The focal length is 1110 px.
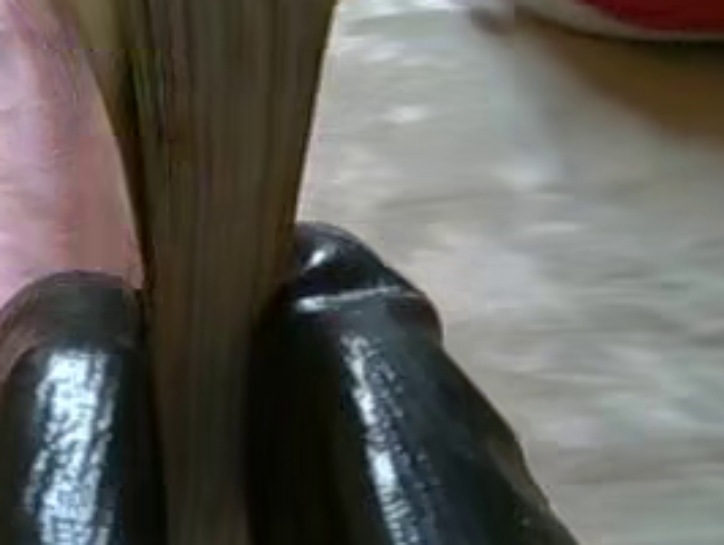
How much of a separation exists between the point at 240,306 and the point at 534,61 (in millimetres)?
741

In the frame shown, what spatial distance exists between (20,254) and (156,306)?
532 millimetres

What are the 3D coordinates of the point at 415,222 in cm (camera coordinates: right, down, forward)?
(2.8, -2.9, 66.0)

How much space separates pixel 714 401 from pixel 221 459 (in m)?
0.511

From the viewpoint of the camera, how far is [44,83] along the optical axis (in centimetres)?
71.3

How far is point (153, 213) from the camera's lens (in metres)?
0.078

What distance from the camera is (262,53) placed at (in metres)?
0.076

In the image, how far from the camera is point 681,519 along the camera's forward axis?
50.7 cm

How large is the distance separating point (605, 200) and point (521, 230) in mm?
60

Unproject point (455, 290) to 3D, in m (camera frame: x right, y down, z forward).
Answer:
(0.048, 0.011, 0.617)

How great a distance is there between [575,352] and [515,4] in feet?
1.135

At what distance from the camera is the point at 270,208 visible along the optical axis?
0.265ft

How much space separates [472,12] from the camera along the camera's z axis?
84.6cm

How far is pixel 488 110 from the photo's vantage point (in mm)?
752

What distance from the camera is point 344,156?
708 mm

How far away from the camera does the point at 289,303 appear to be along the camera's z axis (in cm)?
8.0

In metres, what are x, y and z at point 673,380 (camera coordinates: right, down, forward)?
(0.152, 0.055, 0.575)

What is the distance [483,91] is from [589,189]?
119 mm
